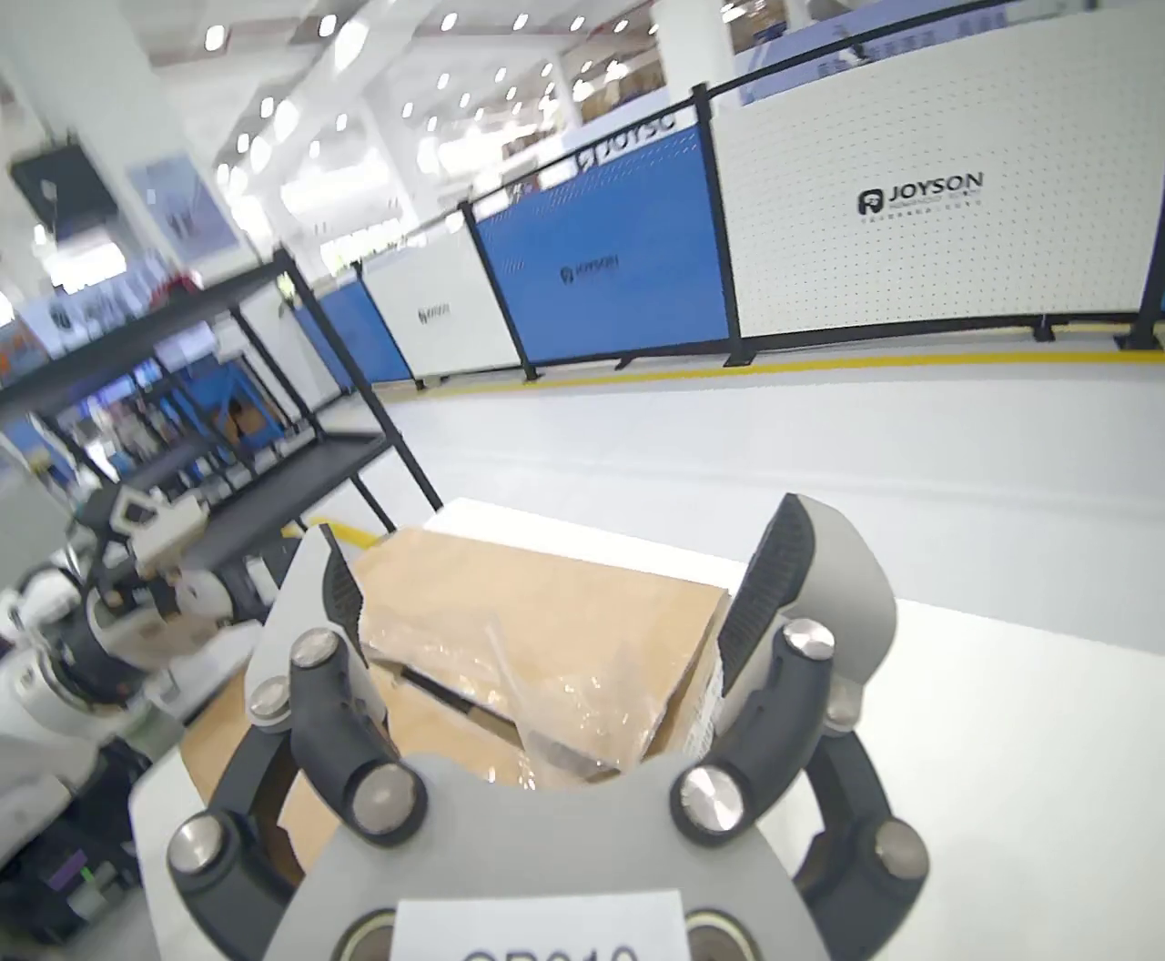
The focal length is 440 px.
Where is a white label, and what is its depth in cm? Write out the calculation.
Location: (604, 925)
Edge pixels: (395, 925), (684, 925)
Size in the image = 684 - 395 = 289 px
True size ≈ 3.1 cm
Depth = focal length * true size / size in the image = 440 * 3.1 / 289 = 4.7 cm
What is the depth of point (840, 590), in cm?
7.8
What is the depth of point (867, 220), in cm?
167.0
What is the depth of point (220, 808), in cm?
6.5
